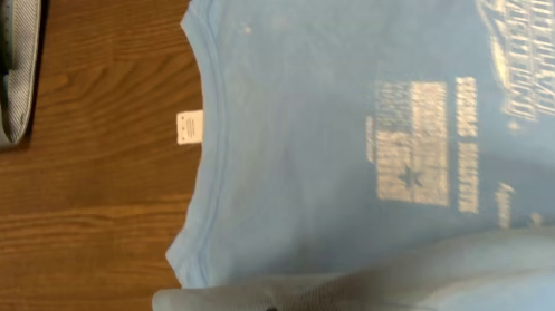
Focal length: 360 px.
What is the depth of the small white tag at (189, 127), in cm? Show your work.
Actual size ≈ 2.6 cm
Opposite edges: (189, 112), (189, 143)
Apparent size = 143 − 112 = 31 px
Distance = focal length × actual size ÷ apparent size = 360 × 2.6 ÷ 31 = 30.2 cm
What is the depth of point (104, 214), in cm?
30.4
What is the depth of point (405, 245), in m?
0.259
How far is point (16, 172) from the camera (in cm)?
32.4
